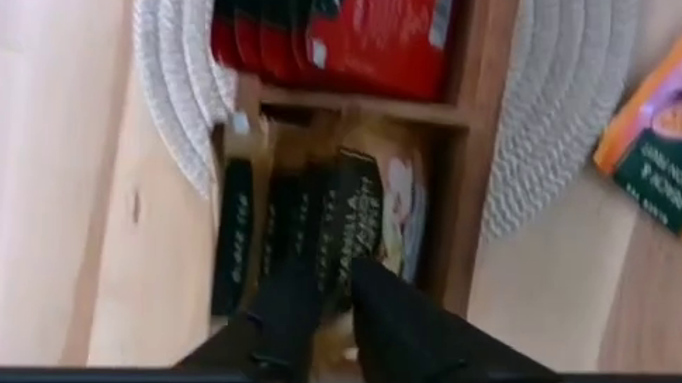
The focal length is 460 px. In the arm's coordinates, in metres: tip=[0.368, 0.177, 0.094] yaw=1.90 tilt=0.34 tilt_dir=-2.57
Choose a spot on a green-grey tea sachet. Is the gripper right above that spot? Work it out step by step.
Green-grey tea sachet: pixel (355, 210)
Spot straight below the gripper: (340, 279)
Gap right in the image ≈ 0.004 m
Gap up in the image ≈ 0.017 m
Image right, in the arm's axes = (cos(yaw), sin(yaw)) = (cos(1.90), sin(1.90)) = (-0.323, 0.946)
Image up, in the arm's axes = (-sin(yaw), cos(yaw)) = (-0.946, -0.323)
Move = gap right × image right + gap up × image up = 0.004 × (-0.323, 0.946) + 0.017 × (-0.946, -0.323) = (-0.017, -0.002) m
Goal = tip + move = (0.368, 0.177) + (-0.017, -0.002) = (0.351, 0.175) m
Distance to move = √((-0.017)² + (-0.002)²) = 0.017 m
Lined up (within 0.02 m)? 0.017 < 0.02, so yes
